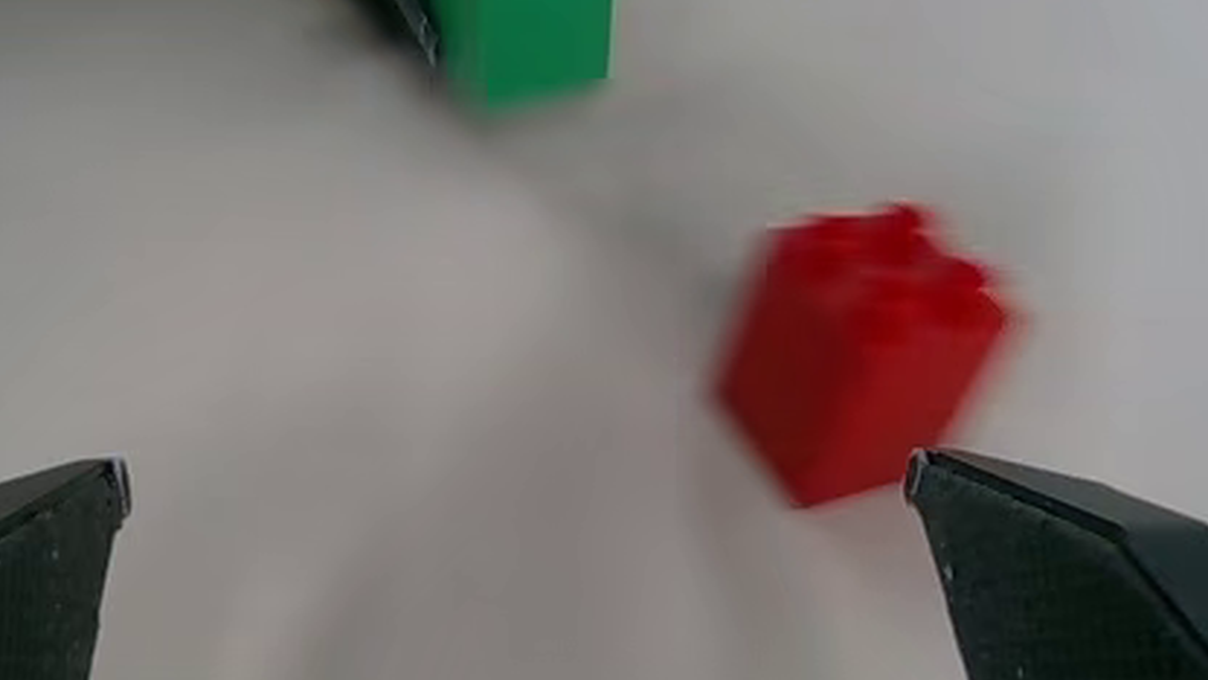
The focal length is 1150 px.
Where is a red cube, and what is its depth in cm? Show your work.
Location: (872, 329)
Edges: (750, 443), (943, 250)
Size in pixels = √((943 - 750)² + (443 - 250)²) = 273 px
Actual size ≈ 4.5 cm
Depth = focal length · actual size / size in pixels = 1150 · 4.5 / 273 = 19.0 cm
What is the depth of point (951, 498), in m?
0.096
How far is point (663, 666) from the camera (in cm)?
17.7
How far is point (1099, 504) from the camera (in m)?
0.080
